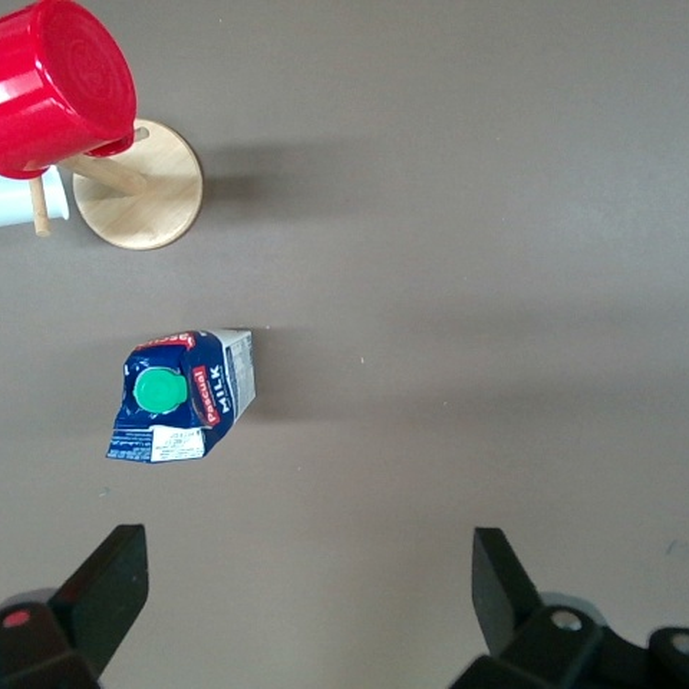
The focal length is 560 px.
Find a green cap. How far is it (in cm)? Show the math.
Position in the image: (160, 391)
Edge pixels: (134, 389), (187, 389)
Size in the image = 187 - 134 = 53 px
Real size ≈ 3.6 cm
Distance from the camera = focal length × real size / size in the image = 560 × 3.6 / 53 = 38.0 cm
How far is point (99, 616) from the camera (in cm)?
12.1
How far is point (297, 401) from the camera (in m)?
0.587
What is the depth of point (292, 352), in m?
0.580
